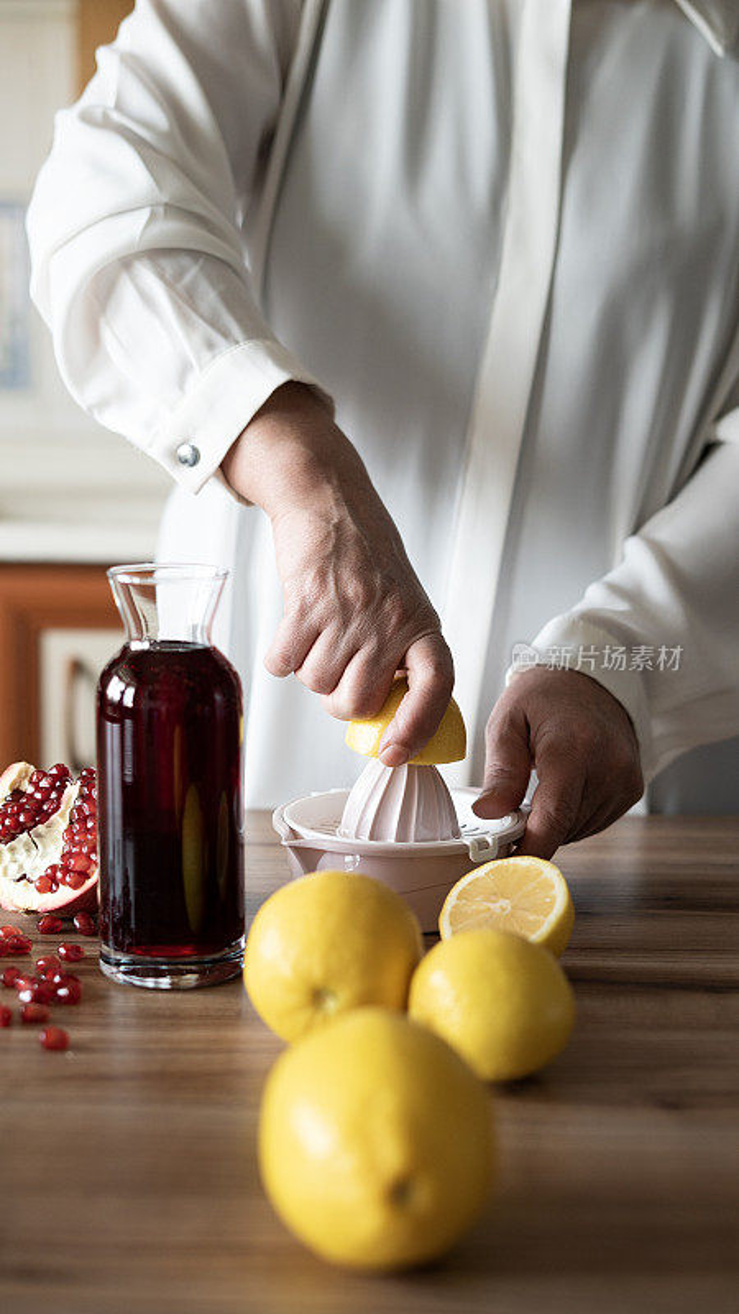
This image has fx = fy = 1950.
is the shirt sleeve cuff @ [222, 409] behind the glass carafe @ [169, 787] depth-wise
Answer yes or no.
Yes
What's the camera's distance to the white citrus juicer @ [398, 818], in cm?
104.4 centimetres
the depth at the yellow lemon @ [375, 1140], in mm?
686 millimetres
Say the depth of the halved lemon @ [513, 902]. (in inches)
37.3 inches
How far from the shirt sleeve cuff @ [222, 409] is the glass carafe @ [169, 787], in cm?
28.2 centimetres
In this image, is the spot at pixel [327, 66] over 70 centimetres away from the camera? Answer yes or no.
Yes
